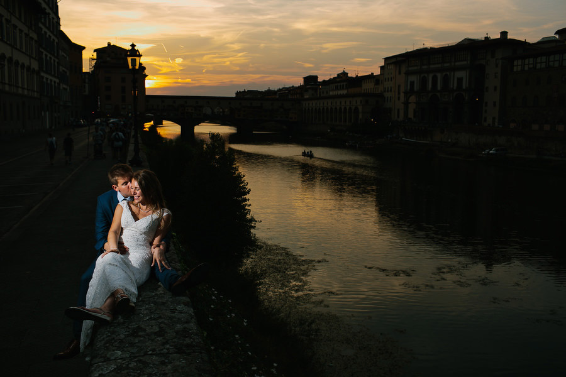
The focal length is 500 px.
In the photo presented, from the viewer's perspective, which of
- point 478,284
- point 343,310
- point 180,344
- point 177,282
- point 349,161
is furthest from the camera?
point 349,161

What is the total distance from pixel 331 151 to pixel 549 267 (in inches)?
2275

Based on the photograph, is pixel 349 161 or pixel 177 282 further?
pixel 349 161

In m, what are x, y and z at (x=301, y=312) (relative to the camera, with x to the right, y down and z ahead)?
(0.58, 3.85, 15.41)

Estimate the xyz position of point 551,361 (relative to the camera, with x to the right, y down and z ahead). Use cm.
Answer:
(711, 459, 1316)

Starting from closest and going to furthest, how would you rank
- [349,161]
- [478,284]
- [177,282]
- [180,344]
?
[180,344]
[177,282]
[478,284]
[349,161]

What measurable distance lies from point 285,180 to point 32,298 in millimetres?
37986

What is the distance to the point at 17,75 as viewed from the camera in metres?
44.8

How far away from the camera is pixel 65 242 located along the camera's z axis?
10.3 m

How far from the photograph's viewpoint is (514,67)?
70.7m

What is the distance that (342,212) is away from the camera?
3152 cm

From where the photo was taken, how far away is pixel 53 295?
731cm

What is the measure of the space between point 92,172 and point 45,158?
25.3 feet

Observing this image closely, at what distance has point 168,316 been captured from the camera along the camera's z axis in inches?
201

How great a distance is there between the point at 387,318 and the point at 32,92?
153ft

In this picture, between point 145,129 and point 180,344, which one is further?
point 145,129

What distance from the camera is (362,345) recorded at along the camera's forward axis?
1348 centimetres

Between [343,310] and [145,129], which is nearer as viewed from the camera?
[343,310]

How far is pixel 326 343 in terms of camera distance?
13.4 meters

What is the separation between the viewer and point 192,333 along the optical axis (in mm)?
4777

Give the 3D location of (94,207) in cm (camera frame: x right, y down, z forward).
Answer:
(-525, 53, 1380)

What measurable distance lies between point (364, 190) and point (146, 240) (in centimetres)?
3587

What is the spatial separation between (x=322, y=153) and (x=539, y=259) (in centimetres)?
5343
